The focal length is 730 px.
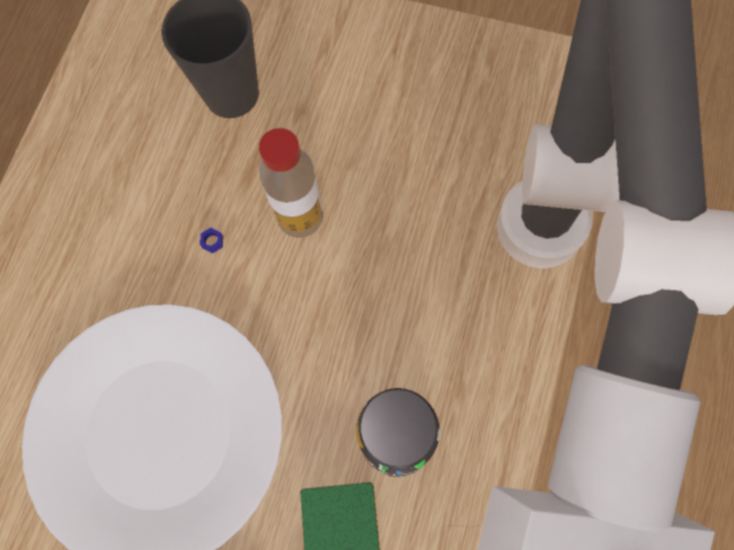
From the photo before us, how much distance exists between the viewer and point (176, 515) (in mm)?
581

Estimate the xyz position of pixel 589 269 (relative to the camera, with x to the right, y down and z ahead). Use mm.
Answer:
(436, -10, 1437)

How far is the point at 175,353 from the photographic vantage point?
0.62 m

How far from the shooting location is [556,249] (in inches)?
24.01

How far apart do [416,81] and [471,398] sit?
1.007 ft

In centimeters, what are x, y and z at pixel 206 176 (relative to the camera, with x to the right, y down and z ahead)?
(-15.1, -9.3, 67.7)

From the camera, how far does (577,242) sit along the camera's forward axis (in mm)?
612

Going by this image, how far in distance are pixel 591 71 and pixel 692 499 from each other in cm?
108.5

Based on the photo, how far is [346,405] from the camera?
611 millimetres

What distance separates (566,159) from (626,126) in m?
0.10

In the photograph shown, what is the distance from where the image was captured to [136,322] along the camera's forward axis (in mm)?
619

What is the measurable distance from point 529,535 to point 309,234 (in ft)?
1.18

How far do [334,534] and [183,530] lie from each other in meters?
0.12

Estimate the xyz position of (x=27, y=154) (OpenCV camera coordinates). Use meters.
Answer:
(-0.327, -0.116, 0.689)

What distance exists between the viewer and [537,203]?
533mm

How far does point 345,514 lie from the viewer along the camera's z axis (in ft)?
1.82

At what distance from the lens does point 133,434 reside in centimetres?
60.4
